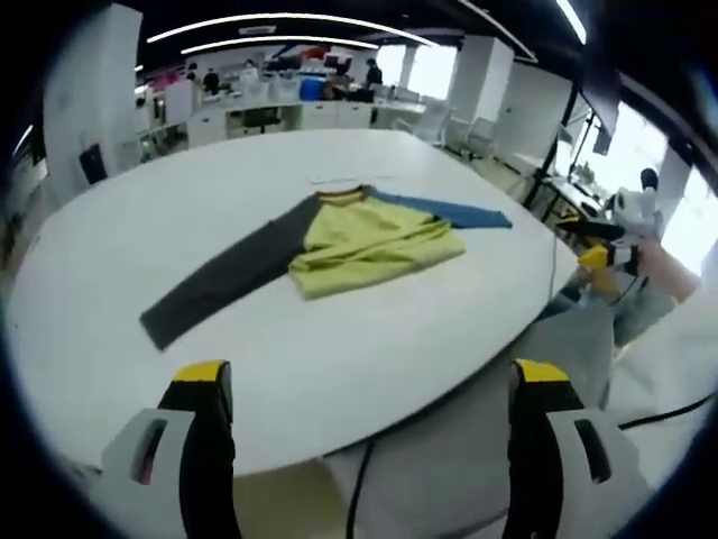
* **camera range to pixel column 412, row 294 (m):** 0.385
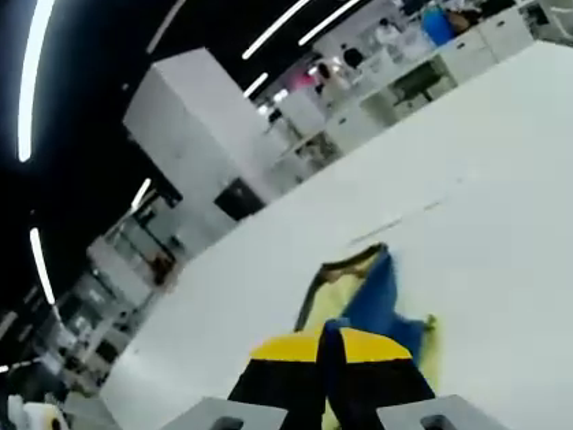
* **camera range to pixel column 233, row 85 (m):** 3.464
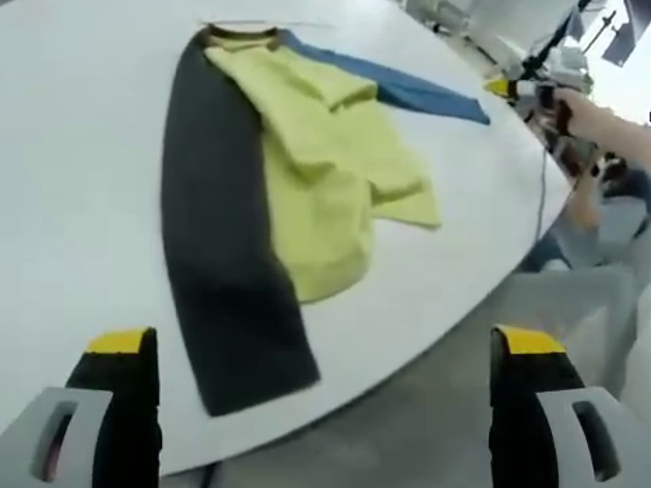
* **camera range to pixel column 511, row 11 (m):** 2.907
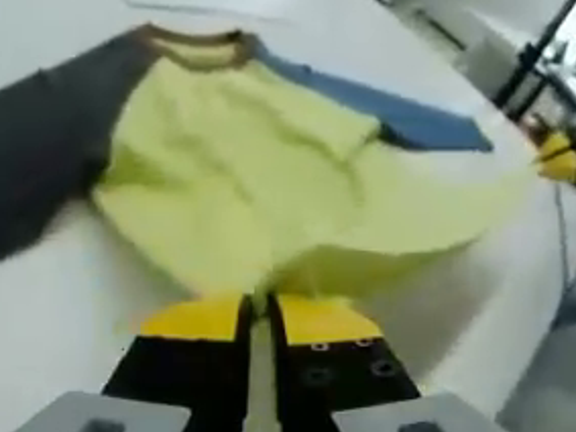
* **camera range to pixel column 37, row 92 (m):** 0.291
